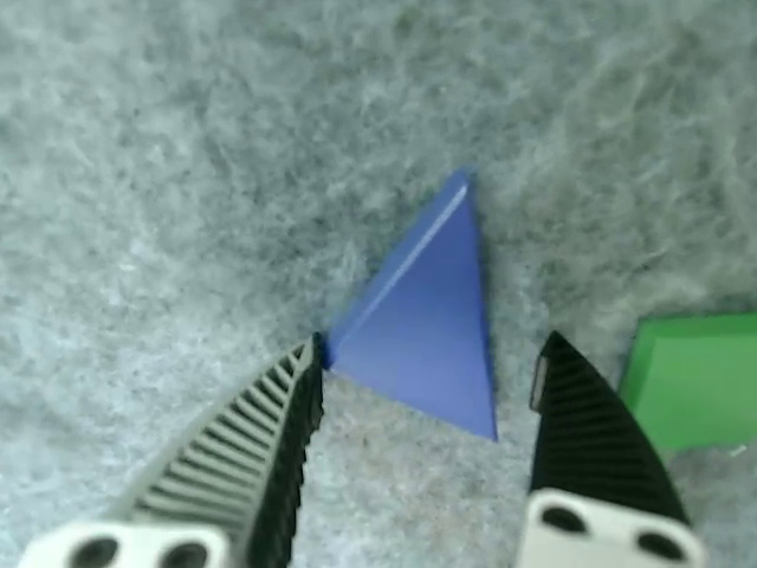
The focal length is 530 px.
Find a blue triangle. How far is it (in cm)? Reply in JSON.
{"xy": [411, 342], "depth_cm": 11.2}
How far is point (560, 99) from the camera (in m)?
0.095
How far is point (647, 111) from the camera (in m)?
0.097
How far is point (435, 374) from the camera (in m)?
0.118
